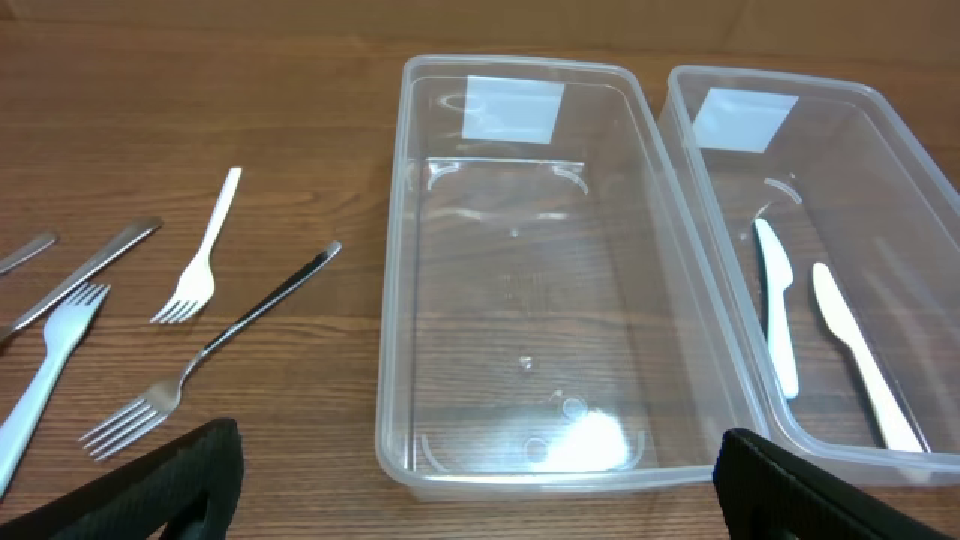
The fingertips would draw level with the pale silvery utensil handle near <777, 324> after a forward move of twenty-five centimetres.
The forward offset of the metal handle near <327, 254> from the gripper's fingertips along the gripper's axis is twenty-eight centimetres.
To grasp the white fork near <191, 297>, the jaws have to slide left.
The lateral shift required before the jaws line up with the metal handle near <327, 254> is twelve centimetres to the left.
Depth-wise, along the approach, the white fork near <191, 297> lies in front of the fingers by twenty-three centimetres.
